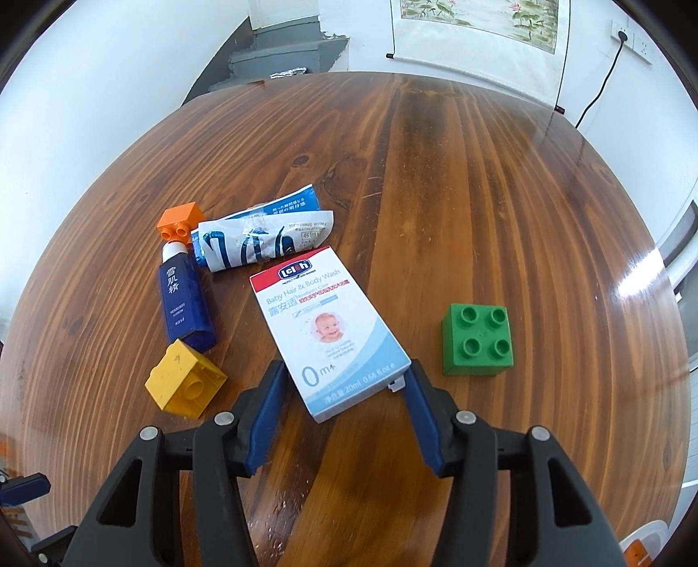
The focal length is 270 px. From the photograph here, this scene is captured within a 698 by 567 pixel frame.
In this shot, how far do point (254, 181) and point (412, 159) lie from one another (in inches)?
5.79

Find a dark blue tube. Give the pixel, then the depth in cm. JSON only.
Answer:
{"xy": [186, 300], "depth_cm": 13.3}

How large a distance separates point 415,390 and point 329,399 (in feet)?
0.109

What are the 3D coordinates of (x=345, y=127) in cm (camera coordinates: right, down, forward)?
(0.2, -19.5, 26.1)

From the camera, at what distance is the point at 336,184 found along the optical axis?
0.669 ft

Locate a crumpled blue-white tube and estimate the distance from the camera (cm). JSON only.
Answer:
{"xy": [261, 237], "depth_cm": 15.1}

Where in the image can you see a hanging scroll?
(475,26)

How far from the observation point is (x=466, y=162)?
21.3cm

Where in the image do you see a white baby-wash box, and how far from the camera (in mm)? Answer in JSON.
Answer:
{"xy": [327, 322], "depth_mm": 114}

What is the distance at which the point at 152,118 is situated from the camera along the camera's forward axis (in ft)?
3.333

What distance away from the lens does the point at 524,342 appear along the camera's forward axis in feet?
0.414

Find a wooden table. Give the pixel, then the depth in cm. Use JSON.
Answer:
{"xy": [480, 196], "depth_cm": 18.7}

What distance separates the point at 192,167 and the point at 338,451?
32.8cm

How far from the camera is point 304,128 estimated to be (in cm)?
27.2

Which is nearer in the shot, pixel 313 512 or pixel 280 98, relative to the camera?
pixel 313 512

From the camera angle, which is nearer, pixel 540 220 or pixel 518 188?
pixel 540 220

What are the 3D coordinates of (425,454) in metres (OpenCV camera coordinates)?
(0.028, 0.053, 0.076)

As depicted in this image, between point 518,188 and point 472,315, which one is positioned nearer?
point 472,315

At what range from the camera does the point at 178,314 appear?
12.9 cm

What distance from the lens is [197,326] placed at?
0.126 meters

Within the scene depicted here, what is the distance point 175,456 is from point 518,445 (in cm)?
10.9

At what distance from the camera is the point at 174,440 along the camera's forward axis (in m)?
0.067
